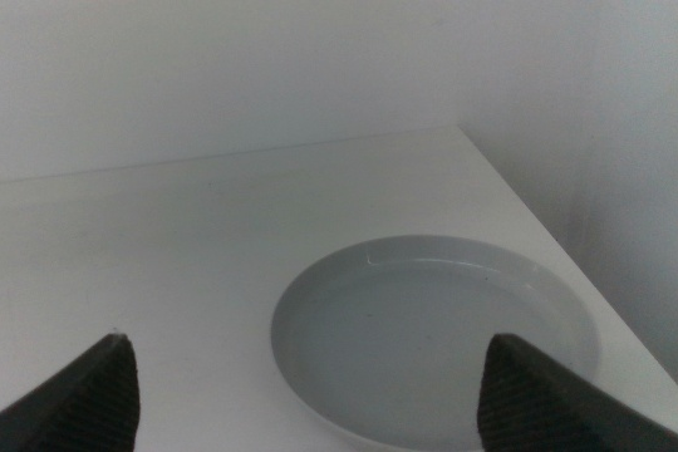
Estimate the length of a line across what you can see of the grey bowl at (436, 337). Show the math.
True size ≈ 18.8 cm
Edges: (270, 335), (599, 351)
Size in the image = sqrt((599 - 270)^2 + (351 - 335)^2) = 329 px
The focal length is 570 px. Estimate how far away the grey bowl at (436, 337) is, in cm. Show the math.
Distance = focal length * true size / size in the image = 570 * 18.8 / 329 = 32.6 cm
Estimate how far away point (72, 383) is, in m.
0.093
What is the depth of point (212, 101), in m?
0.598
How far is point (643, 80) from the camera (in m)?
0.517
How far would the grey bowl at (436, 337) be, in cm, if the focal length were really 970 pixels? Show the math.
Distance = focal length * true size / size in the image = 970 * 18.8 / 329 = 55.4 cm
